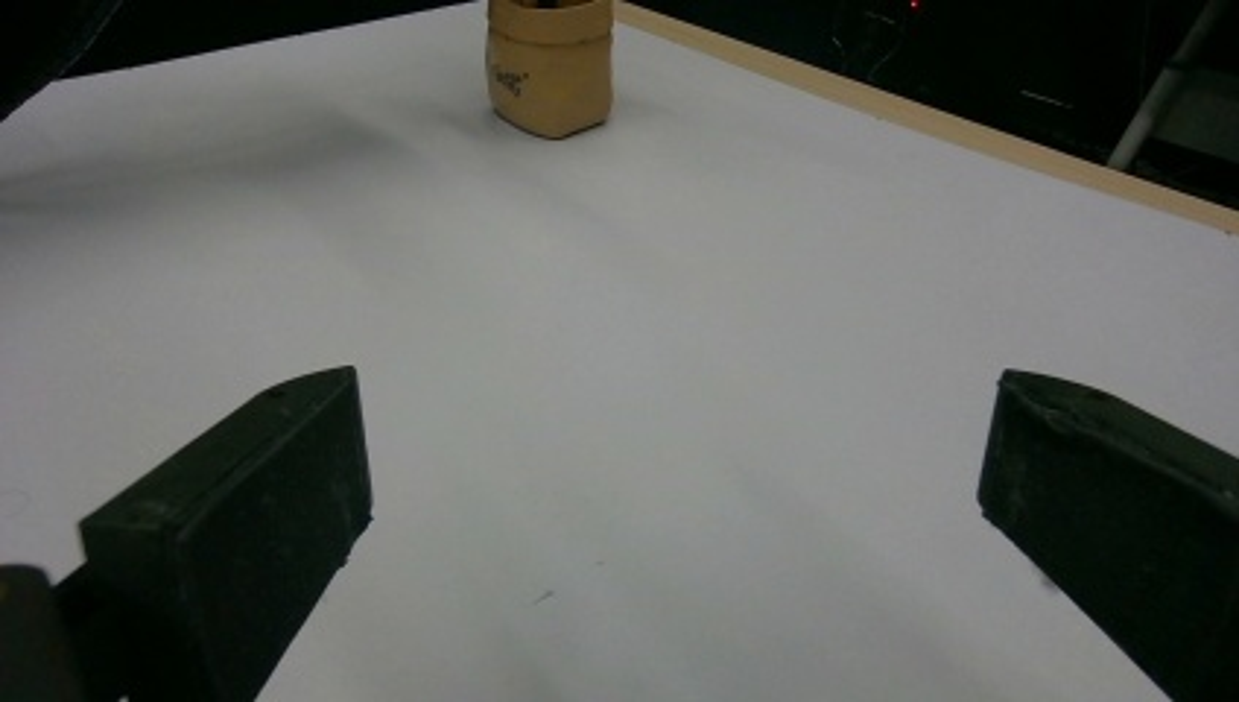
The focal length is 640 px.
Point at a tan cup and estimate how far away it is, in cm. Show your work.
Pixel: (547, 42)
Edge pixels: (489, 68), (609, 68)
Size in pixels = 609 - 489 = 120 px
Physical size ≈ 7.3 cm
Depth = focal length · physical size / size in pixels = 640 · 7.3 / 120 = 38.9 cm
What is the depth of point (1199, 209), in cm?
38.7
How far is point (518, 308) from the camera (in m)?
0.278
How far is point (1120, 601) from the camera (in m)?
0.072
